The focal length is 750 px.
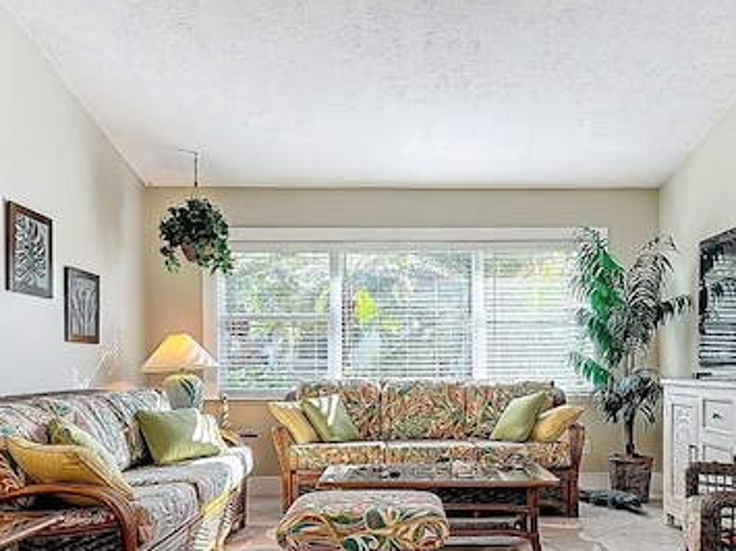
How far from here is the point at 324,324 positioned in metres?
6.19

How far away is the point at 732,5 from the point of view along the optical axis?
13.1 ft

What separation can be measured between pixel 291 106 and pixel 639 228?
122 inches

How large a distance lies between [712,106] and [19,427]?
450 centimetres

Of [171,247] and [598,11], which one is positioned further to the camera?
[171,247]

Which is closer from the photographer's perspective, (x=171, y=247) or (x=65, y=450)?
(x=65, y=450)

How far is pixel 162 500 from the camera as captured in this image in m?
3.02

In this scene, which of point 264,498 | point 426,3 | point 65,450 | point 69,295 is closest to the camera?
point 65,450

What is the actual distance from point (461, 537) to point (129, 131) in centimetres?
354

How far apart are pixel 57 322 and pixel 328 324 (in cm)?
223

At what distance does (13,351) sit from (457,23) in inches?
116

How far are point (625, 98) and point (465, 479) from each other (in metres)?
2.71

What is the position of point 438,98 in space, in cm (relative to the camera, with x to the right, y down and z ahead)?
(46, -112, 488)

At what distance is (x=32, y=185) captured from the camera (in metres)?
4.32

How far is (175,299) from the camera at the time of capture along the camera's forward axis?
6.22m

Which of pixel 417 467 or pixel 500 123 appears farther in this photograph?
pixel 500 123

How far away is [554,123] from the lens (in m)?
5.16

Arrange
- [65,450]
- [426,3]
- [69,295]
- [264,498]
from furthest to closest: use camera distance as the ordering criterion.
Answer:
[264,498] > [69,295] > [426,3] > [65,450]

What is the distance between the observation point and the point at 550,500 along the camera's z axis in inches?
194

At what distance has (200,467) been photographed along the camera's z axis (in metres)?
3.92

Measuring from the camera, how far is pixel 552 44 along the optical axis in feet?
14.2

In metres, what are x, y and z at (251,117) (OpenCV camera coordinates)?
(-0.77, -1.05, 5.17)

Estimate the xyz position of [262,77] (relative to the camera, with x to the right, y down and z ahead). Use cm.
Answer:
(-64, -119, 473)
